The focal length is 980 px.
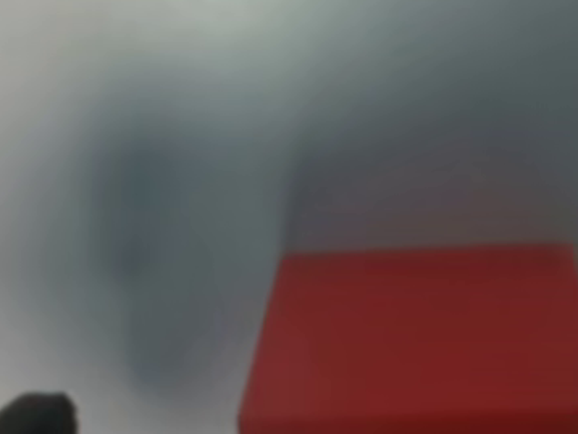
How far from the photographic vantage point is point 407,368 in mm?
105

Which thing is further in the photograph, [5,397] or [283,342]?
[5,397]

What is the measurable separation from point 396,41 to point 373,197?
0.021 meters

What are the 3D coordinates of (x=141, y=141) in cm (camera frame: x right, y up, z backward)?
(-1.9, 1.0, -12.6)

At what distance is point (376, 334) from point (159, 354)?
0.037 metres

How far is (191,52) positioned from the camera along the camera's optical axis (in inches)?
4.81

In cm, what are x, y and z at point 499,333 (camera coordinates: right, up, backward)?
(2.4, -1.3, -11.0)

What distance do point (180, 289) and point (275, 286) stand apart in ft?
0.047

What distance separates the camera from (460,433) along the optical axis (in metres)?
0.097

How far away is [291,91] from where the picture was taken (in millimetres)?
122

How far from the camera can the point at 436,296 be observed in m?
0.119

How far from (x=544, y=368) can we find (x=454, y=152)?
3.2 cm

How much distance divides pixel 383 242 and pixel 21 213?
0.047 meters

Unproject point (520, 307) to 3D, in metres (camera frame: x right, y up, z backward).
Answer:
(0.027, -0.011, -0.115)

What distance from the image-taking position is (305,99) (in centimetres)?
12.2

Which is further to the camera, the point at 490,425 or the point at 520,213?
the point at 520,213

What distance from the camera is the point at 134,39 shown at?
12.2cm

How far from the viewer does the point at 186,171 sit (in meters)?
0.127

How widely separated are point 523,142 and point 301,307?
3.5cm

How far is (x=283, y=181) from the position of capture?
0.415 ft
